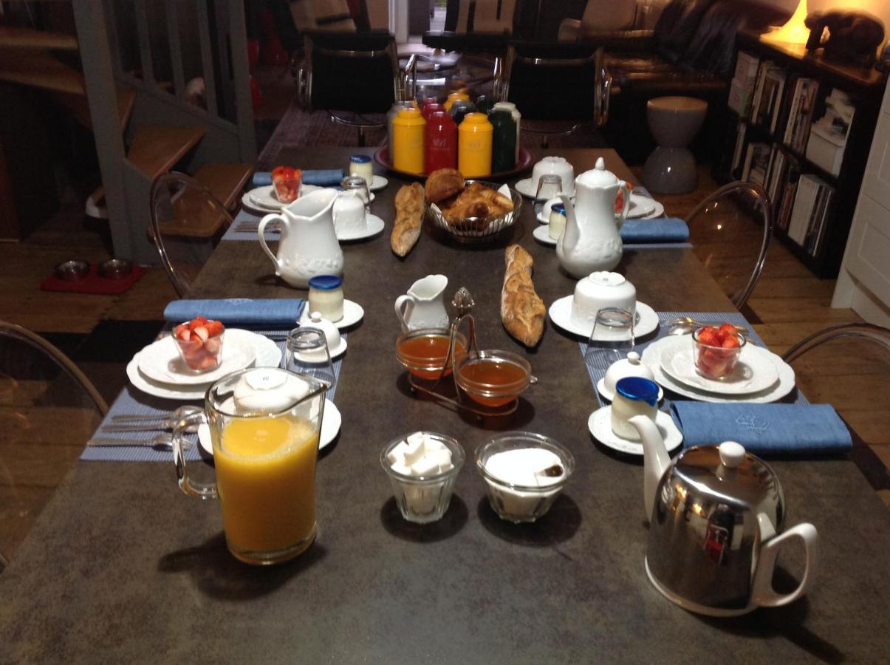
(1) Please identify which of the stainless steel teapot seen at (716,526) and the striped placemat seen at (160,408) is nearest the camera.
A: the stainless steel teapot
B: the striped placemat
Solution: A
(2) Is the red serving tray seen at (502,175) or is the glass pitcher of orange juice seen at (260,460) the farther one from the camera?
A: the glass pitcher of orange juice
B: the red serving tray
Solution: B
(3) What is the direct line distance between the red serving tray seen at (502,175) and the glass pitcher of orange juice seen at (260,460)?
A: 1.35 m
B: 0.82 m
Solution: A
